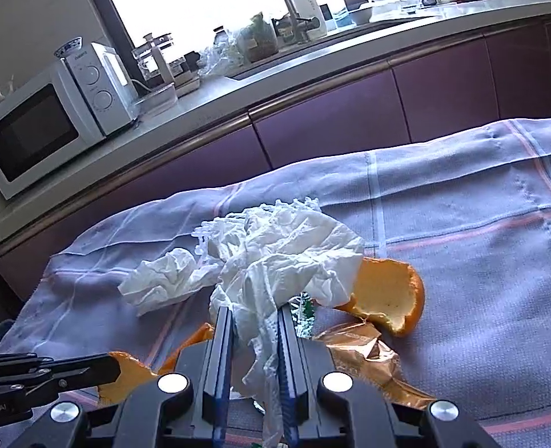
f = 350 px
Please determine whether the spot at (x=443, y=219) is closer to the camera than the spot at (x=400, y=200). (Y/N)

Y.

Depth comparison between the spot at (x=459, y=99) and the spot at (x=64, y=384): which is farther? Reply in plain English.

the spot at (x=459, y=99)

need distance the spot at (x=139, y=294) to the spot at (x=459, y=99)
Reply in plain English.

I get 85.1 cm.

Compute the norm of the vector from the spot at (x=439, y=298) to the spot at (x=64, y=384). Reply in plain English.

They're about 23.2 cm apart.

How far does the camera sit from the spot at (x=307, y=7)? Reply in plain English.

About 104.1 cm.

Find the distance between the spot at (x=439, y=298) and the camera. Reply in plain English.

Roughly 19.9 cm.

How far is the spot at (x=139, y=294) from where the picture was taken? Reply in plain English.

Estimated at 26.8 cm.

How far would I have to move to get from the spot at (x=443, y=219) to the spot at (x=307, y=7) in a straight line? Reply in plain English.

Just about 108.0 cm.

